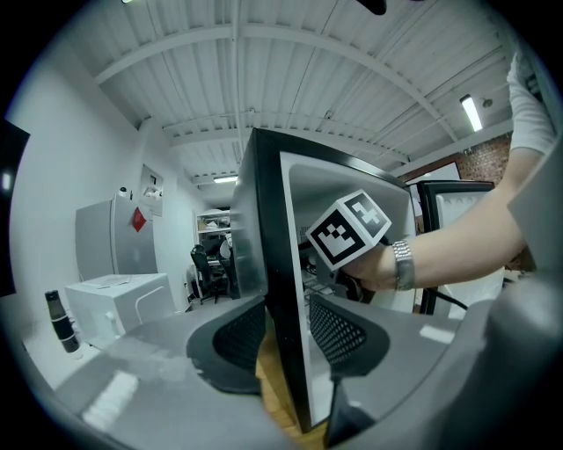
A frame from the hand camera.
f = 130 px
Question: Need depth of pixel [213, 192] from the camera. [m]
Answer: Maybe 3.470m.

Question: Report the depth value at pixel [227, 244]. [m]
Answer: Roughly 1.393m from the viewpoint.

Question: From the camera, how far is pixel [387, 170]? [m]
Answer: Roughly 3.329m from the viewpoint.

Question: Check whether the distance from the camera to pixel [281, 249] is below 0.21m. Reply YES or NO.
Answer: YES.

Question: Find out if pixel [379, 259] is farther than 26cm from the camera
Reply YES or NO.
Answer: NO.

